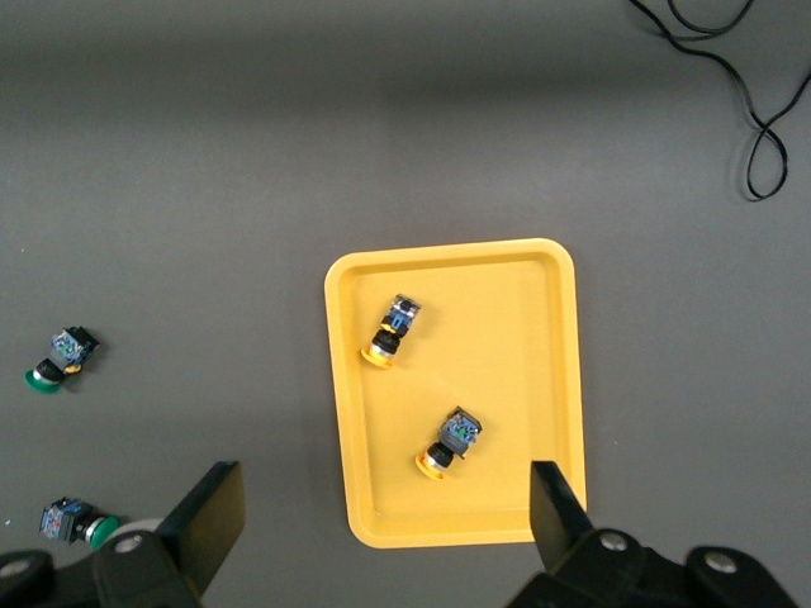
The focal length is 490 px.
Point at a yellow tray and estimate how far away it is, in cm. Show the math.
Pixel: (488, 347)
Edges: (446, 246), (469, 543)
Apparent size = √((469 - 446)² + (543 - 246)²) = 298 px
True size ≈ 33.4 cm
Distance = focal length · true size / apparent size = 490 · 33.4 / 298 = 54.9 cm
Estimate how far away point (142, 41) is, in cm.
55.3
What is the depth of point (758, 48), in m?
0.51
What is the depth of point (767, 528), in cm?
55.7
